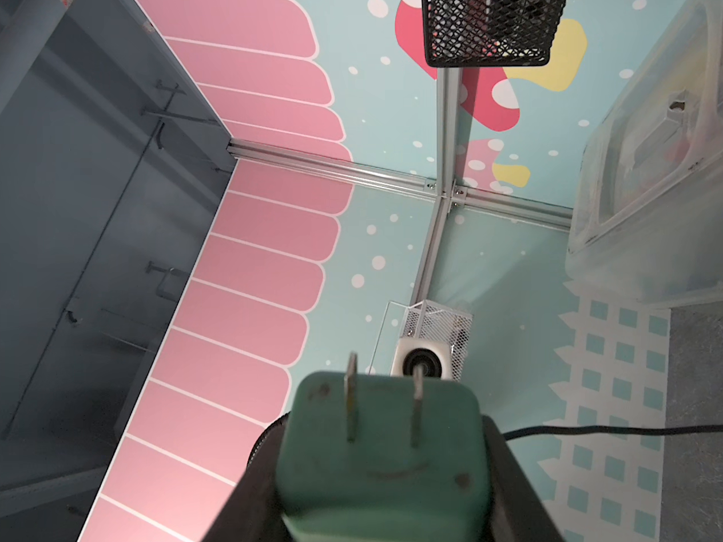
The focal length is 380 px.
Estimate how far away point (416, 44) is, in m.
0.523
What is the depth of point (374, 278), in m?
0.815
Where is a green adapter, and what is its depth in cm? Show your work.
Pixel: (382, 457)
Edges: (277, 466), (489, 490)
Size in the image = sqrt((489 - 277)^2 + (490 - 466)^2) = 213 px
Actual size ≈ 4.0 cm
Depth = focal length * actual size / size in the image = 380 * 4.0 / 213 = 7.1 cm
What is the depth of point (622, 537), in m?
0.617
